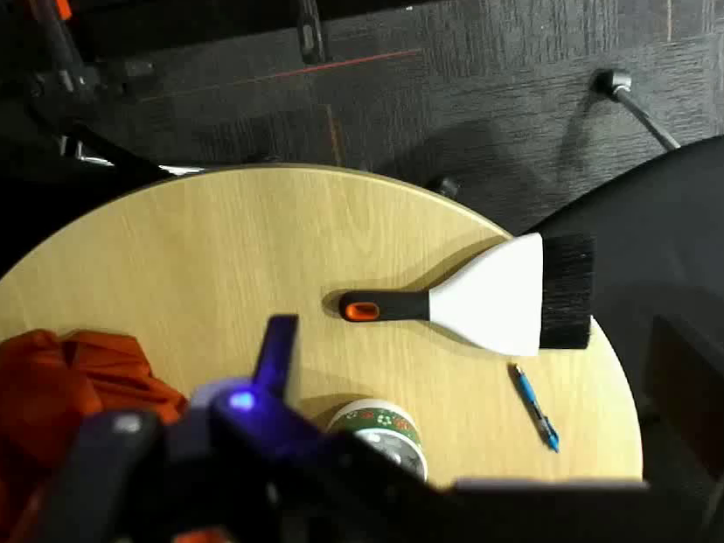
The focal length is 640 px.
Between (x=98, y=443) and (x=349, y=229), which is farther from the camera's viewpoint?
(x=349, y=229)

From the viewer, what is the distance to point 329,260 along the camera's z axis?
2.448 ft

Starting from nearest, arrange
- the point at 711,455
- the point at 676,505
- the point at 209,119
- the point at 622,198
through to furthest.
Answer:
the point at 676,505 → the point at 711,455 → the point at 622,198 → the point at 209,119

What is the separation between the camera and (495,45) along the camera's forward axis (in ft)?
4.979

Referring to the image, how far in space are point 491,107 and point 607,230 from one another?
605 millimetres

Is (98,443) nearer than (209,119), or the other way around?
(98,443)

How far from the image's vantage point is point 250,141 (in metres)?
1.567

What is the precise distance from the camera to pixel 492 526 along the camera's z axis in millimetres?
79

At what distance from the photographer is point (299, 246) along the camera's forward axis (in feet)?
2.425

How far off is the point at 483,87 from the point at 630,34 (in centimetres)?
36.0

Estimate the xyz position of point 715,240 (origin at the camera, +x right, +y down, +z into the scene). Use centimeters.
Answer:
(59.5, -5.3, 109.1)

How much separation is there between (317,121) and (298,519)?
59.87 inches

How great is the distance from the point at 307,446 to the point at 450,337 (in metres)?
0.702

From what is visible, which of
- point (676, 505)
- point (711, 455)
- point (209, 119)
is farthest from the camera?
point (209, 119)

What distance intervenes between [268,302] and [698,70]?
132.4cm

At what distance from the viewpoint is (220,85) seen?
1.517m

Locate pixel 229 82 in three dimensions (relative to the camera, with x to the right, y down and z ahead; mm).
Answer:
(-315, -449, 1517)

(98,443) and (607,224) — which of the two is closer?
(98,443)

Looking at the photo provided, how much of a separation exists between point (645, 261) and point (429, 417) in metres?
0.514

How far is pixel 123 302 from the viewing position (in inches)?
29.79

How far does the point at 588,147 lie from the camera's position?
161.1cm

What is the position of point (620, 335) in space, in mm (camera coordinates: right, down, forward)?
(443, 110, 1110)

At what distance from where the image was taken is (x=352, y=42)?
1500 millimetres
